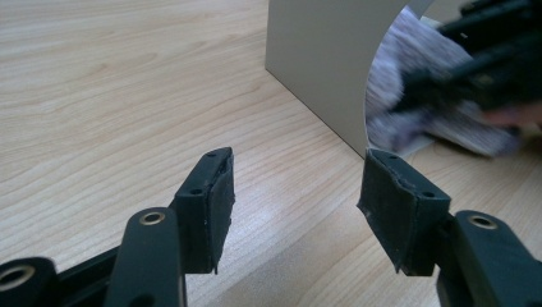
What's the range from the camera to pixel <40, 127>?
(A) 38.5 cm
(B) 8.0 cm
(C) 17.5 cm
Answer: (C) 17.5 cm
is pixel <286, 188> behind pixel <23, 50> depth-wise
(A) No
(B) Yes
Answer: (A) No
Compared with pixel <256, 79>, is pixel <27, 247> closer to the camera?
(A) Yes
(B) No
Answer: (A) Yes
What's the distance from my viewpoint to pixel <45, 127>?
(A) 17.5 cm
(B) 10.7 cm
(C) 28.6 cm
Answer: (A) 17.5 cm
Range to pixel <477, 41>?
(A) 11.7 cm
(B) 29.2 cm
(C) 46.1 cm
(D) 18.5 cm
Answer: (D) 18.5 cm
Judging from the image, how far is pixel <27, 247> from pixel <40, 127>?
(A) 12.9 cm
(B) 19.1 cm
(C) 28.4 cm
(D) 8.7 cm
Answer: (D) 8.7 cm
